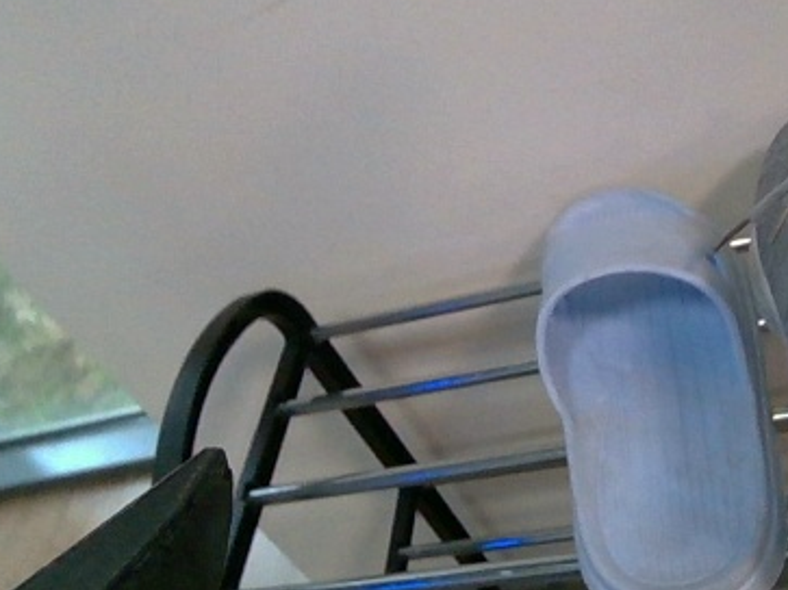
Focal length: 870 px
> side-to-side offset of the blue slipper at (663,411) from fingertips
(A) 5 centimeters to the left
(B) 5 centimeters to the right
B
> What's the remaining forward stroke to the blue slipper at (663,411)?
(A) 12 centimeters
(B) 44 centimeters
(C) 6 centimeters
(D) 23 centimeters
D
